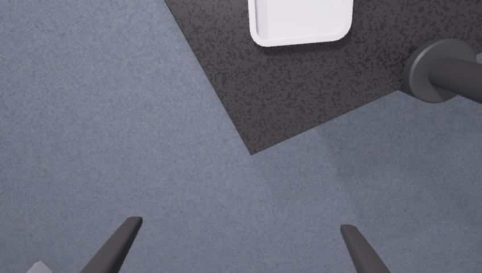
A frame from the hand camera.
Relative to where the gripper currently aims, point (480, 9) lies 315 millimeters to the right and 116 millimeters up.
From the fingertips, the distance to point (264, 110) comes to 294 millimeters.
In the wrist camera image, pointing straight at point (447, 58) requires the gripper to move up.
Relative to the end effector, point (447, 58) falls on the right.
